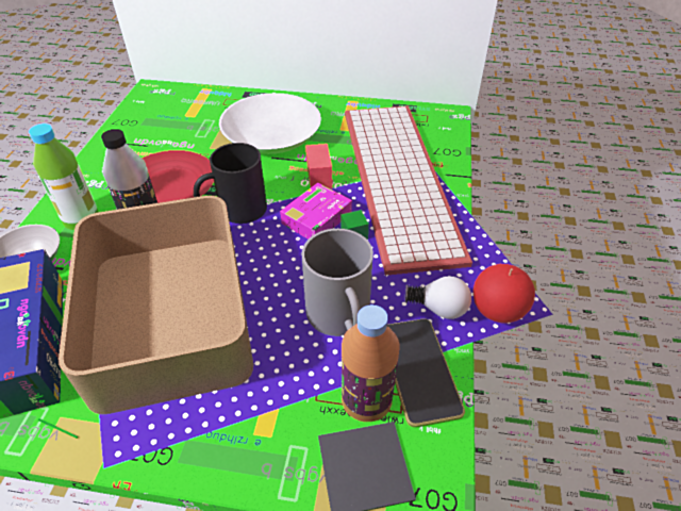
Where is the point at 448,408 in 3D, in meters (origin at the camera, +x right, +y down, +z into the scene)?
(0.128, 0.180, 0.644)

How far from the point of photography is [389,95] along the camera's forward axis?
1136 mm

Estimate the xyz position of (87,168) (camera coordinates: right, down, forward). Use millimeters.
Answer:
(-453, -155, 978)

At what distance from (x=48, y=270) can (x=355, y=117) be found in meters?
0.608

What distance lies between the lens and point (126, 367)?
23.39 inches

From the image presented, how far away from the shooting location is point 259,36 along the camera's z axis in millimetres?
1089

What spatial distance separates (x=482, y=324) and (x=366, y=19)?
0.629 metres

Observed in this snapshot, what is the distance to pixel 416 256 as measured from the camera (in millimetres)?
804

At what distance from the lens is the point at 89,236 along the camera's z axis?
773mm

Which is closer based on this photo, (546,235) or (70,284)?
(70,284)

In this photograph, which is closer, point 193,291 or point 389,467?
point 389,467

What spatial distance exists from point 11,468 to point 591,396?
48.39 inches

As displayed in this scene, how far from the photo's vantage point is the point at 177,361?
609 millimetres

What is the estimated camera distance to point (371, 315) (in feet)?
1.792

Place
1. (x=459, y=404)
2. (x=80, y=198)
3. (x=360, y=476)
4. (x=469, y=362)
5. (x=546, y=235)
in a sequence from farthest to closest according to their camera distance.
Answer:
1. (x=546, y=235)
2. (x=80, y=198)
3. (x=469, y=362)
4. (x=459, y=404)
5. (x=360, y=476)

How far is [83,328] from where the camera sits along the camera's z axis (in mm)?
687

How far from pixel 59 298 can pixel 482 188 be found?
1469 millimetres
